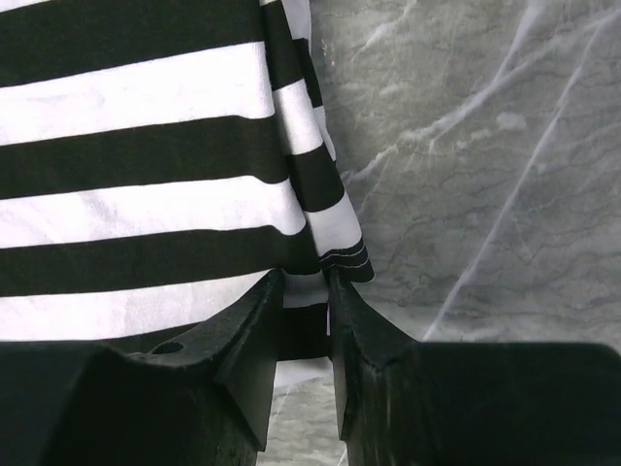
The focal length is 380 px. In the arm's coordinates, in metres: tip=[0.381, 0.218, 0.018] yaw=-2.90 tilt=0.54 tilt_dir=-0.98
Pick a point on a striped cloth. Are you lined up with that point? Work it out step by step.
Striped cloth: at (169, 175)
Where the gripper would land: (304, 278)
Offset right in the image ≈ -0.043 m
Offset up in the image ≈ 0.042 m
Image right, in the arm's axes = (cos(yaw), sin(yaw)) = (cos(-2.90), sin(-2.90)) = (-0.971, -0.239)
Image up, in the arm's axes = (-sin(yaw), cos(yaw)) = (0.239, -0.971)
Move = offset right × image right + offset up × image up = -0.043 × (-0.971, -0.239) + 0.042 × (0.239, -0.971) = (0.052, -0.031) m
Target = tip + move = (0.381, 0.218) + (0.052, -0.031) = (0.433, 0.187) m
Distance to move = √(0.052² + (-0.031)²) = 0.061 m
Lined up (within 0.02 m)? 0.061 ≥ 0.02, so no
